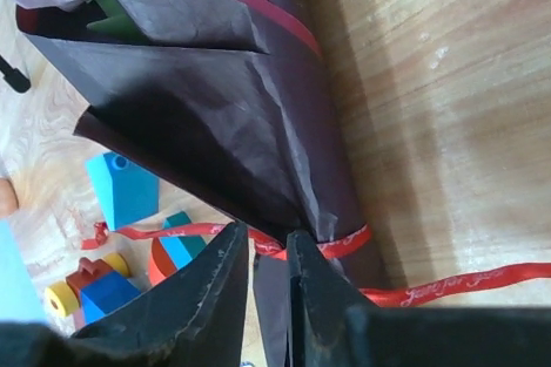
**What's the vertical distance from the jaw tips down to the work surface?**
I'd estimate 5.4 cm.

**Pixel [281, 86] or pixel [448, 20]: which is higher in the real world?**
Pixel [281, 86] is higher.

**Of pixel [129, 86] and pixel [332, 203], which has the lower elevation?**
It's pixel [332, 203].

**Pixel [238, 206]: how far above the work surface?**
It's 3.6 cm up.

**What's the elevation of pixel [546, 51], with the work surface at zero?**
Its height is 0.0 cm.

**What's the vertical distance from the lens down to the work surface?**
It's 13.5 cm up.

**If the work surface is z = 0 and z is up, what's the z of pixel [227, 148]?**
Its height is 3.9 cm.

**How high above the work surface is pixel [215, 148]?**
Its height is 4.1 cm.

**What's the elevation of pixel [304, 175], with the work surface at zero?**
Its height is 3.1 cm.

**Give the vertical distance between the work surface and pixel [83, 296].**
Its height is 4.5 cm.

